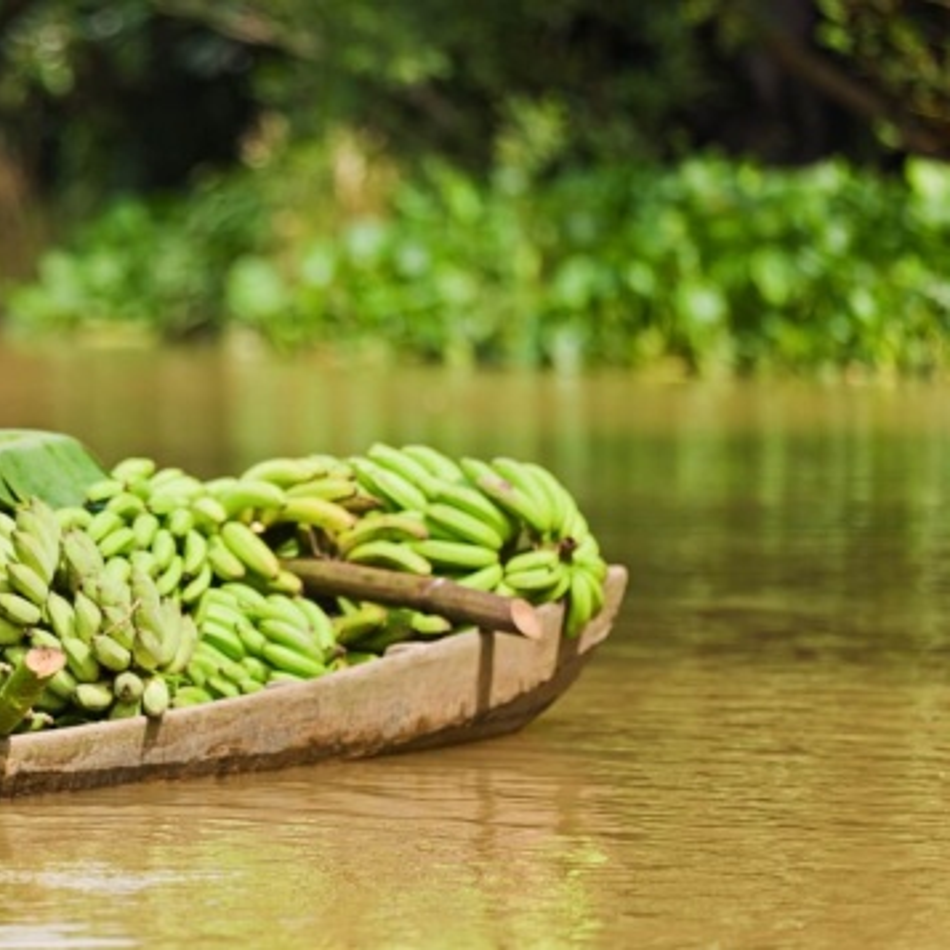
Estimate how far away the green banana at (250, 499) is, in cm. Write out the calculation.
Endpoints: (209, 494), (284, 494)
Physical size ≈ 17.1 cm
Size in the image = 284 - 209 = 75 px
Focal length ≈ 6360 px
Distance = focal length · physical size / size in the image = 6360 · 17.1 / 75 = 1450.1 cm
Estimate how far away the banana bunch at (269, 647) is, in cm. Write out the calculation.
Endpoints: (185, 665), (340, 665)
Physical size ≈ 33.9 cm
Size in the image = 340 - 185 = 155 px
Distance = focal length · physical size / size in the image = 6360 · 33.9 / 155 = 1391.0 cm
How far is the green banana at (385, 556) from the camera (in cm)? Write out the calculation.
Endpoints: (347, 554), (433, 569)
Physical size ≈ 19.8 cm
Size in the image = √((433 - 347)² + (569 - 554)²) = 87 px
Distance = focal length · physical size / size in the image = 6360 · 19.8 / 87 = 1447.4 cm
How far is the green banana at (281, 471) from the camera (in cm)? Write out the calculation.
Endpoints: (241, 473), (322, 473)
Physical size ≈ 18.9 cm
Size in the image = 322 - 241 = 81 px
Distance = focal length · physical size / size in the image = 6360 · 18.9 / 81 = 1484.0 cm
